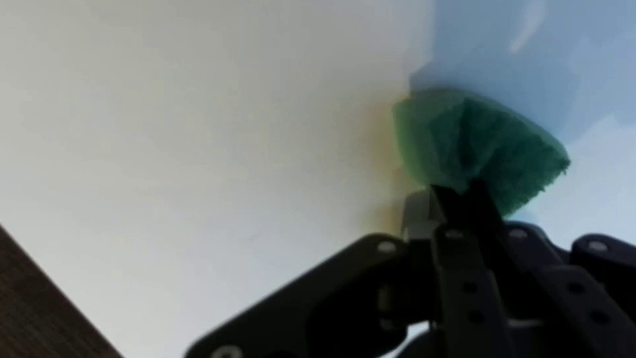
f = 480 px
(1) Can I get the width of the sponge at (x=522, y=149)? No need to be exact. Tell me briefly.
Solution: From the image, the width of the sponge at (x=522, y=149) is estimated at 0.03 m.
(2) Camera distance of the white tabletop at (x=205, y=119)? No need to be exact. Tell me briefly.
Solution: The white tabletop at (x=205, y=119) is at a depth of 0.16 m.
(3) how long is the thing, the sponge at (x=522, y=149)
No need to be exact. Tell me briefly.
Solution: A ruler laid along the sponge at (x=522, y=149) would read about 0.06 m.
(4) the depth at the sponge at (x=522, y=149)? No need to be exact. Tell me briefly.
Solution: The sponge at (x=522, y=149) is at a depth of 0.16 m.
